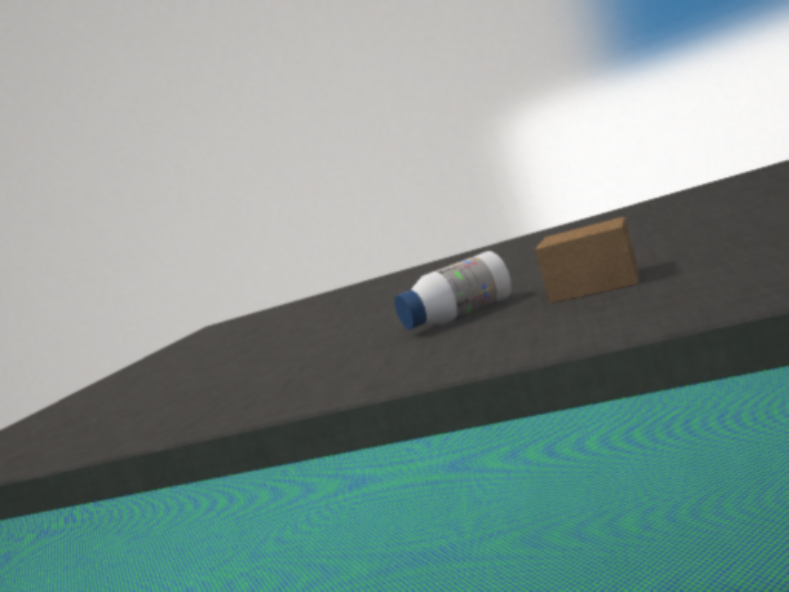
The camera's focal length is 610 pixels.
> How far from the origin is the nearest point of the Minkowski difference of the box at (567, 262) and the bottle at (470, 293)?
3.5 centimetres
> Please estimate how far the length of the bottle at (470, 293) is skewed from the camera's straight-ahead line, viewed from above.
68 deg
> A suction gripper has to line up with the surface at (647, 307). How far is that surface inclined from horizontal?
0 deg
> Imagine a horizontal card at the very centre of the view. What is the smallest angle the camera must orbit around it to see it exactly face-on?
82 deg
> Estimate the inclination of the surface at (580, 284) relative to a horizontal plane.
90 deg
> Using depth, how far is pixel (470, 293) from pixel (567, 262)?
8.3 centimetres
